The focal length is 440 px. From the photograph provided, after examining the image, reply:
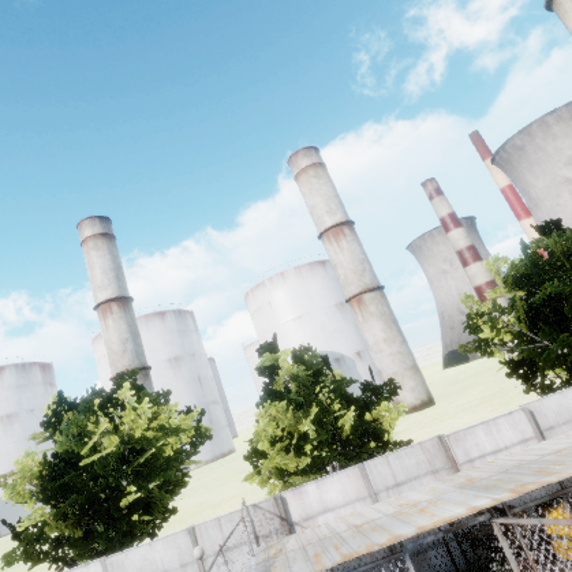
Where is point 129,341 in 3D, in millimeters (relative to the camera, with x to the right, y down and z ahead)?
(-22661, 7918, 60177)

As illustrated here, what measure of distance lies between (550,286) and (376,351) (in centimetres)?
4365

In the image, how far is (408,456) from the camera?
15.3 meters

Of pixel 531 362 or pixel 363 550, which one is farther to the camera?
pixel 531 362

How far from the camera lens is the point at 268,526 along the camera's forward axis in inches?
557

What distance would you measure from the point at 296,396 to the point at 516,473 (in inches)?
337

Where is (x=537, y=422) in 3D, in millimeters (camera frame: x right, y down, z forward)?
(8191, 4502, 16053)

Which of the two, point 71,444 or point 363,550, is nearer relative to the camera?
point 363,550

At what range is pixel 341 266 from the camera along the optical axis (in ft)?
216

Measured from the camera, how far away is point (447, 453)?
50.8 feet

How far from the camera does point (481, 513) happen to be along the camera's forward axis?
10.1m

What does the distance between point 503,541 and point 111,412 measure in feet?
43.7

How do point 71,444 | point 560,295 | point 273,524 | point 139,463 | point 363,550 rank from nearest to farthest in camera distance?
point 363,550
point 273,524
point 71,444
point 139,463
point 560,295

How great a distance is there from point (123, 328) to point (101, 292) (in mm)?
6439

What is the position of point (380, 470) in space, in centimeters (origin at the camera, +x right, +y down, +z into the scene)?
(293, 599, 1511)

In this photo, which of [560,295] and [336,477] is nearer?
[336,477]

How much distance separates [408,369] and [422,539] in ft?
178

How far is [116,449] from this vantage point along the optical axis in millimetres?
18006

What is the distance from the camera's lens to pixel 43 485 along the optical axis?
51.7ft

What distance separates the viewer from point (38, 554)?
53.8 ft

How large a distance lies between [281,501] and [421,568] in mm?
4552

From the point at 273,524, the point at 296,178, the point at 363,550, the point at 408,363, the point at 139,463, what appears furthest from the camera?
the point at 296,178

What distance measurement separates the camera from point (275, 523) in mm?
14201
